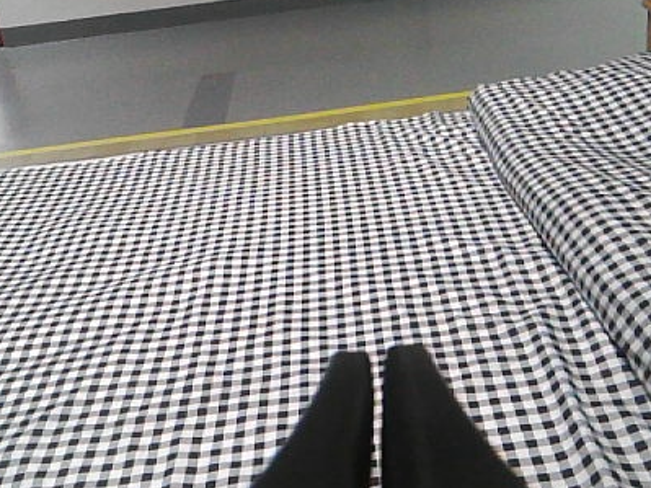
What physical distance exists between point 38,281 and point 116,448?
393 millimetres

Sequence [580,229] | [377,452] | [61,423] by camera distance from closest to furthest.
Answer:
[377,452] < [61,423] < [580,229]

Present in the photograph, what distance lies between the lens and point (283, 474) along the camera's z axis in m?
0.086

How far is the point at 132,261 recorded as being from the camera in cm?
112.5

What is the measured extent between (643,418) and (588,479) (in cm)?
9.4

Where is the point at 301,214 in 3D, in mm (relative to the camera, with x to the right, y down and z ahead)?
(-36, -43, 1182)

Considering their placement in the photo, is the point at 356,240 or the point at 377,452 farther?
the point at 356,240

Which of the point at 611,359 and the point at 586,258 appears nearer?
the point at 611,359

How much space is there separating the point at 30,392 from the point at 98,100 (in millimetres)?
2911

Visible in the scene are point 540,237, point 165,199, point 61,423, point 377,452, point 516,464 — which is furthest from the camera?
point 165,199

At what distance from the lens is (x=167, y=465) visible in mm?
765

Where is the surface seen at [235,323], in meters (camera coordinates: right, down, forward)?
(-0.104, 0.093, 0.956)

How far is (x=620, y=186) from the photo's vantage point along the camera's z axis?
97.3cm

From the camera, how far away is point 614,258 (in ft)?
2.776

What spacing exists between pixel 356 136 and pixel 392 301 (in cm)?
55.3

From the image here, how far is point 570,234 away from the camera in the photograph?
0.935m

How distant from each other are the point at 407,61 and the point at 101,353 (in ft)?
9.119

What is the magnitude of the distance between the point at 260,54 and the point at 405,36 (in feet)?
2.320

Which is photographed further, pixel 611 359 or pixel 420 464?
pixel 611 359

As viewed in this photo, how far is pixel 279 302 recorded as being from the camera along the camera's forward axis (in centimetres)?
98.3

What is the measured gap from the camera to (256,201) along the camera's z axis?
1.246 m

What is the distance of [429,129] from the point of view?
141.5cm

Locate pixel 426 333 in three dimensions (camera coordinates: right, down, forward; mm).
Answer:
(110, 98, 883)
